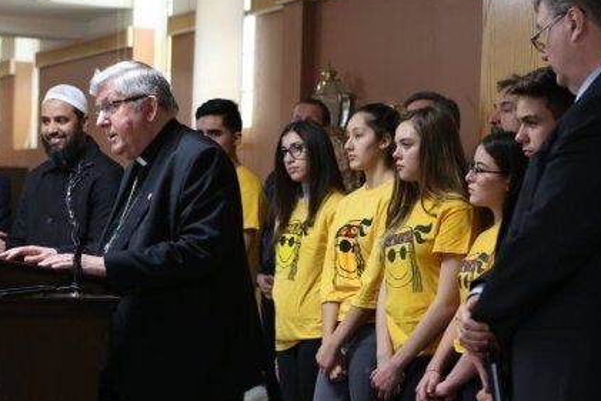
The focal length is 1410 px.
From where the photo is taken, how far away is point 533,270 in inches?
100

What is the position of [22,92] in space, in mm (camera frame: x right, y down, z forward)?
(-2847, -1110, 14350)

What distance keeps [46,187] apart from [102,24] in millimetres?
7953

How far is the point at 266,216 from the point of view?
18.9 ft

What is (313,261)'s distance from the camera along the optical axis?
4861 mm

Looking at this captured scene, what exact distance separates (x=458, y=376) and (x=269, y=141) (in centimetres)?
512

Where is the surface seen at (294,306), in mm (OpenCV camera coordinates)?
(-20, 361, 4814)

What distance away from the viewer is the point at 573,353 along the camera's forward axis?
2.54 metres

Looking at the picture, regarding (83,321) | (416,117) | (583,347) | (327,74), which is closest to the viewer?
(583,347)

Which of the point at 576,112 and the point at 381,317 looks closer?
the point at 576,112

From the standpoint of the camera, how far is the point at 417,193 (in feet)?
13.7

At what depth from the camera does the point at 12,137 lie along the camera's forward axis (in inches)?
576

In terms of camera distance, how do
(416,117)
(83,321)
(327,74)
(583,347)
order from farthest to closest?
(327,74) > (416,117) > (83,321) > (583,347)

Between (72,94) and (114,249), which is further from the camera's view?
(72,94)

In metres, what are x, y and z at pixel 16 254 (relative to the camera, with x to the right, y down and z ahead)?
(-0.67, 0.13, 3.33)

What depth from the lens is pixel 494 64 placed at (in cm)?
463

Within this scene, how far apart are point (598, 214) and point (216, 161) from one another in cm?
111

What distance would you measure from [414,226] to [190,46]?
641 cm

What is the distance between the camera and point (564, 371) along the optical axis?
2537 millimetres

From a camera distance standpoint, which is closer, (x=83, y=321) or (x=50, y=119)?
(x=83, y=321)

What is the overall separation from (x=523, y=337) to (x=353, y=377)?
1699 mm

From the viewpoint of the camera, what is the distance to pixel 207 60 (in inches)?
378

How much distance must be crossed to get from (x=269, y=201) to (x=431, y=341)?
73.9 inches
